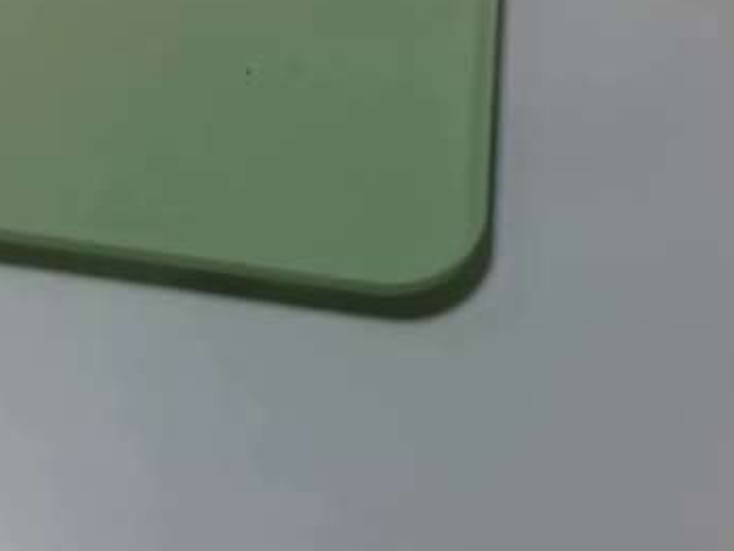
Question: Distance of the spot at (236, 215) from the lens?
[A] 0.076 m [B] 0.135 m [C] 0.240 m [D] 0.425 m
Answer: [D]

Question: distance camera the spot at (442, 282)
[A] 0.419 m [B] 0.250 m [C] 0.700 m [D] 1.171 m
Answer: [A]

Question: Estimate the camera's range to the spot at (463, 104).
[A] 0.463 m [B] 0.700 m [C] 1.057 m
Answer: [A]

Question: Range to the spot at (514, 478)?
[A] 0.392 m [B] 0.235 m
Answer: [A]

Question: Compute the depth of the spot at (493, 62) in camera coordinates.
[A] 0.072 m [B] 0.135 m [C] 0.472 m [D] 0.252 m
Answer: [C]

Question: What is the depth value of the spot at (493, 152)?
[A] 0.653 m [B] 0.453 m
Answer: [B]

